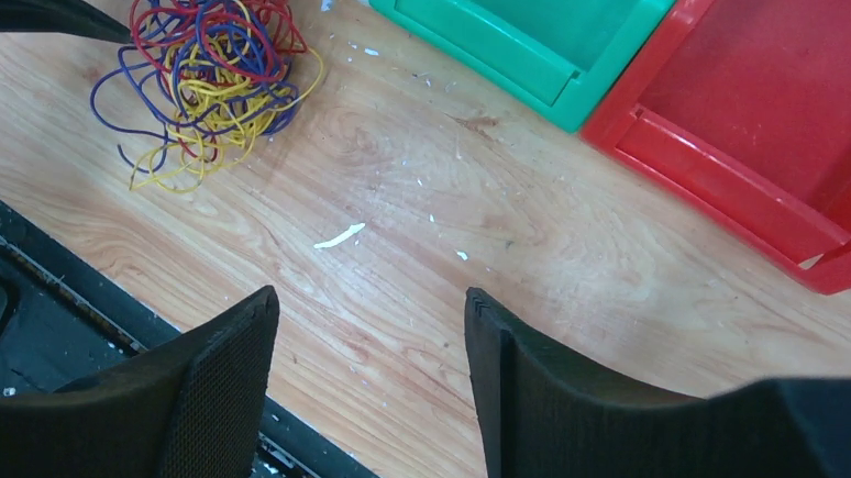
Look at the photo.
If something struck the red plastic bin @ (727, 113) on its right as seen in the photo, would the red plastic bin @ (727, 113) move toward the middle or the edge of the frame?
the middle
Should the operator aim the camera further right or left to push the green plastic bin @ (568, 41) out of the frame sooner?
left
